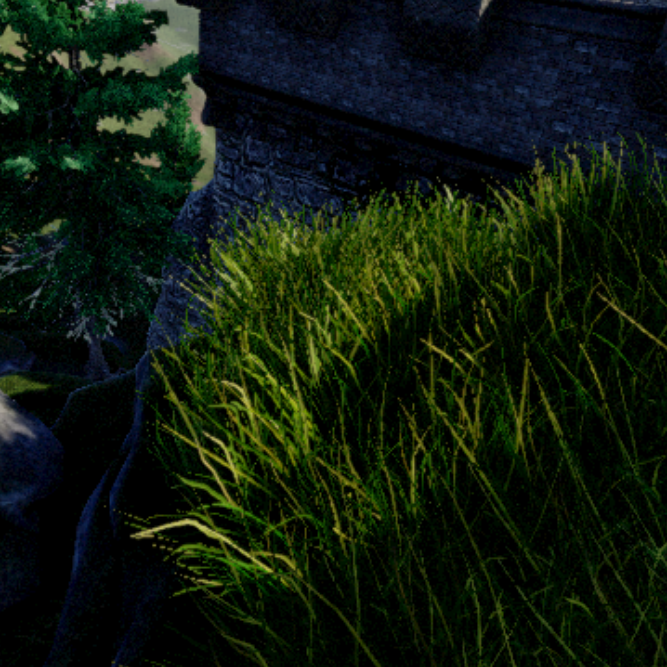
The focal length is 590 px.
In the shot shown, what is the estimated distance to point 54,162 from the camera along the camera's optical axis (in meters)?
10.9

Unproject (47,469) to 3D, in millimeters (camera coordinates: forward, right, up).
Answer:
(4675, -2105, -949)

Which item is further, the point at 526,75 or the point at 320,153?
the point at 320,153

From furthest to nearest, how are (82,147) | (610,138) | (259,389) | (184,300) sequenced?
(184,300), (82,147), (610,138), (259,389)

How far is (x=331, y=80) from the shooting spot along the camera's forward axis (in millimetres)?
11010

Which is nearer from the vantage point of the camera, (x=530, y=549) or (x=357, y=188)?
(x=530, y=549)

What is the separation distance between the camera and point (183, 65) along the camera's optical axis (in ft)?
39.3

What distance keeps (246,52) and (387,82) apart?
363 cm

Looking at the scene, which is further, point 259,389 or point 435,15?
point 435,15

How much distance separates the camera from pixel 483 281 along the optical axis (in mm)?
2928

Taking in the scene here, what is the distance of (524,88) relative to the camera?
888cm

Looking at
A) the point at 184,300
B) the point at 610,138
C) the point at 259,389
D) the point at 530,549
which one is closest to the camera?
the point at 530,549

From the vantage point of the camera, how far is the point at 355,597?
6.28ft

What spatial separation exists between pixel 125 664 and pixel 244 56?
39.7ft

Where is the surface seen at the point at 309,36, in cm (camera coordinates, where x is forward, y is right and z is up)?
(1094, -48, 586)

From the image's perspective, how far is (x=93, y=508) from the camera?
3.37m

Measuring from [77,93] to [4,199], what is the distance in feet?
8.98

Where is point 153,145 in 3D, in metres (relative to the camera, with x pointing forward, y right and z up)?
(14.59, -4.53, 4.80)

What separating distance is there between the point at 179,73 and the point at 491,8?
21.7 feet

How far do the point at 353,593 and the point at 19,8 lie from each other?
12339 millimetres

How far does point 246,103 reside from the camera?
13202 millimetres

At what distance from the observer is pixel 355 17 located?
10.2 meters

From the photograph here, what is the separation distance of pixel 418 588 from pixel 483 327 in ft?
3.71
